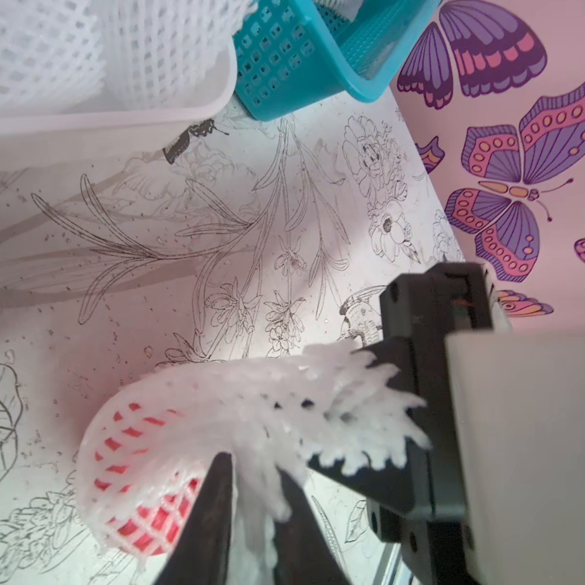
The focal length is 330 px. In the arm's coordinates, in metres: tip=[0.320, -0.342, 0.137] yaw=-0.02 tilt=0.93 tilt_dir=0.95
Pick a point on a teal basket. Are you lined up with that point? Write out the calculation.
Teal basket: at (306, 55)
Going straight down, the gripper lands at: (124, 426)
Offset right in the picture ~ 0.068 m
Offset up in the picture ~ 0.213 m
Picture right, in the arm's axes = (cos(yaw), sin(yaw)) = (cos(-0.02), sin(-0.02)) = (1.000, -0.020)
Picture up, in the arm's axes = (-sin(yaw), cos(yaw)) = (0.020, 1.000)
Move = offset right * picture right + offset up * picture up = 0.068 * (1.000, -0.020) + 0.213 * (0.020, 1.000) = (0.072, 0.212) m
Target = tip + move = (0.320, -0.342) + (0.072, 0.212) = (0.392, -0.130) m
Length of the move = sqrt(0.072**2 + 0.212**2) = 0.224 m
Lined up (within 0.02 m)? 0.224 >= 0.02, so no
